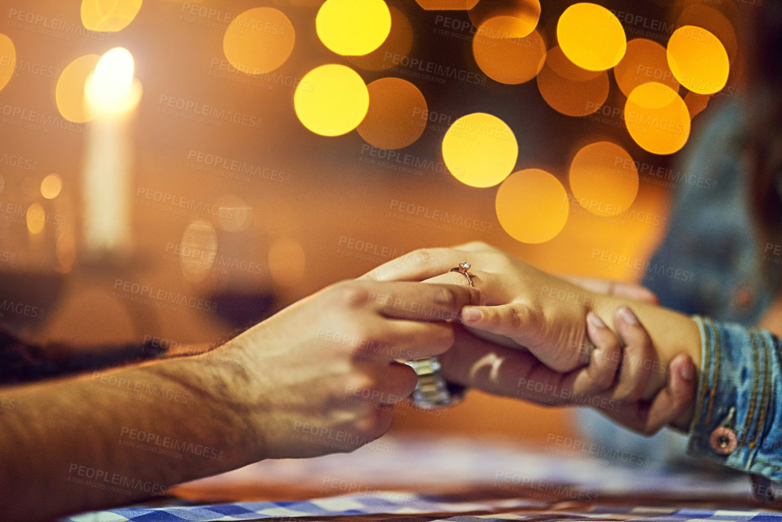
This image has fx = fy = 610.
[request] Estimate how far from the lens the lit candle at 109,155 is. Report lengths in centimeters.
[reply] 50.3 cm
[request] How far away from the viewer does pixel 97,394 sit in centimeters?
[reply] 23.3 cm
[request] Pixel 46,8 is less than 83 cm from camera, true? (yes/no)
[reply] yes
